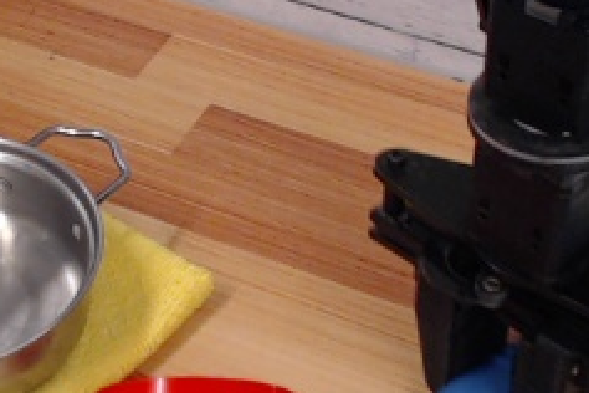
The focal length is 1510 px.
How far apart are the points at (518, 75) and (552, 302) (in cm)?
7.8
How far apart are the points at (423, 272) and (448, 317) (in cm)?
1.4
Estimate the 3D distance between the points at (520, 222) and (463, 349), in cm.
6.7
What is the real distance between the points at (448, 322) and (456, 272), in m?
0.015
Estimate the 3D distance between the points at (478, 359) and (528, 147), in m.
0.109
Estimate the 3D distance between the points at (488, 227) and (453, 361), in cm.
5.9
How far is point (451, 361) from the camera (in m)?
0.429
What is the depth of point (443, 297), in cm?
40.9
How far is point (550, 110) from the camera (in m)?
0.345
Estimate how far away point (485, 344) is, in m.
0.440
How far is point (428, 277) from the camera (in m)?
0.409
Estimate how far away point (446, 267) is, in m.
0.406
